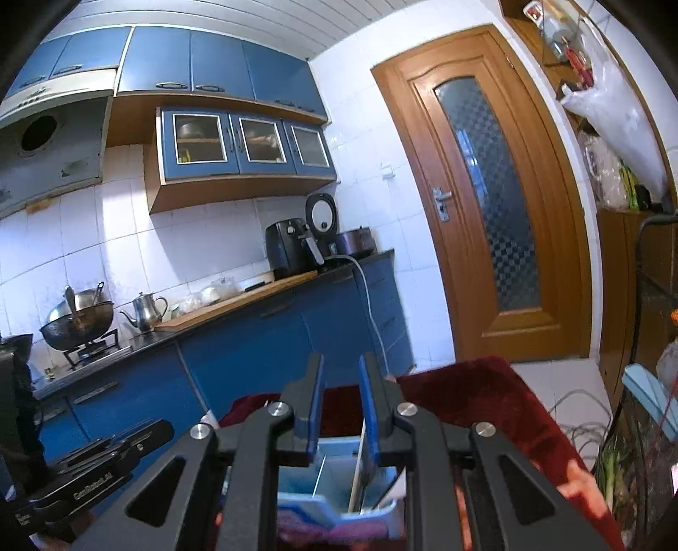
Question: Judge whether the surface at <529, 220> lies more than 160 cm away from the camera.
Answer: No.

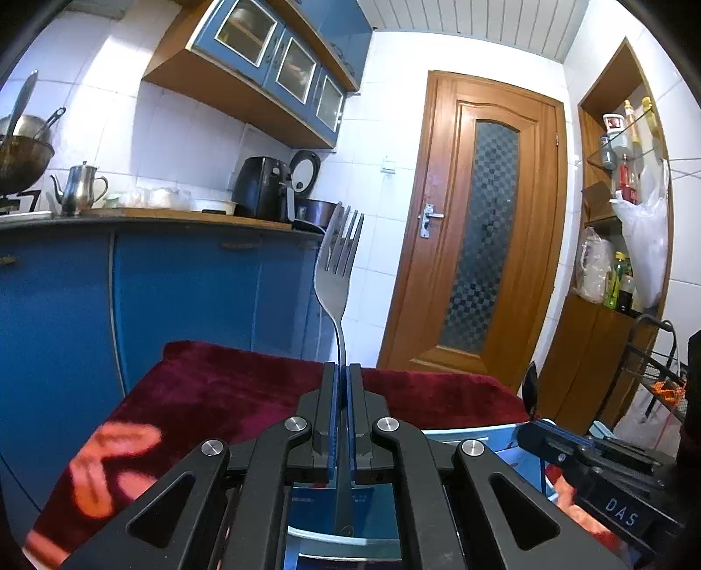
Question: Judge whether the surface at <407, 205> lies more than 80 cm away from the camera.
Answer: Yes.

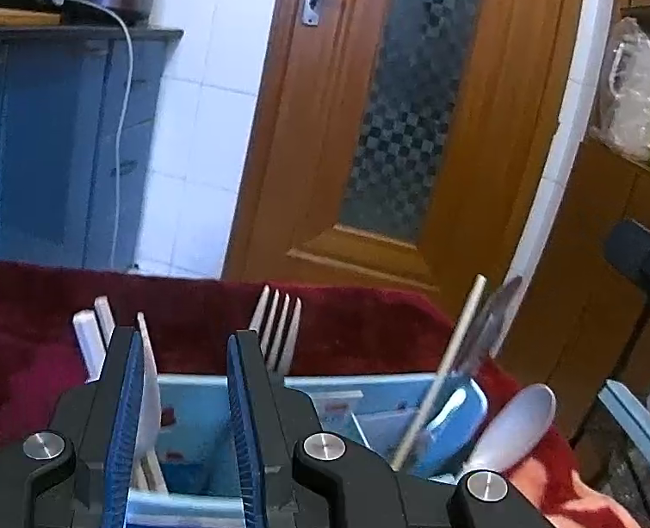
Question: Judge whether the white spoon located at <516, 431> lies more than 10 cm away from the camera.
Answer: Yes.

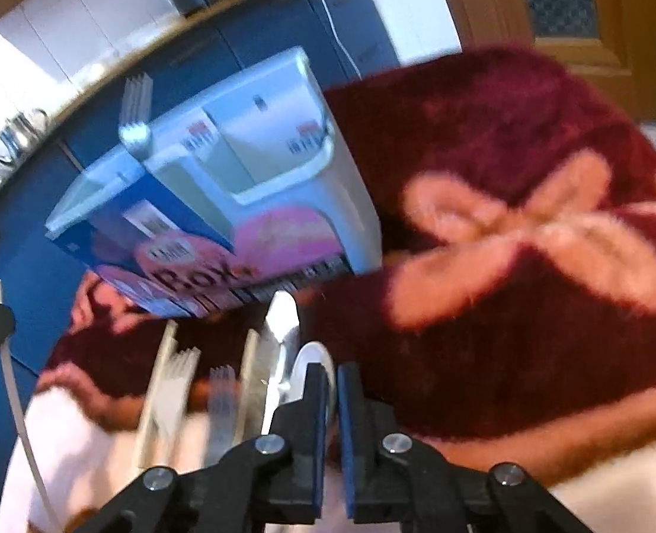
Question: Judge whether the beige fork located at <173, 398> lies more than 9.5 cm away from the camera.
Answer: Yes.

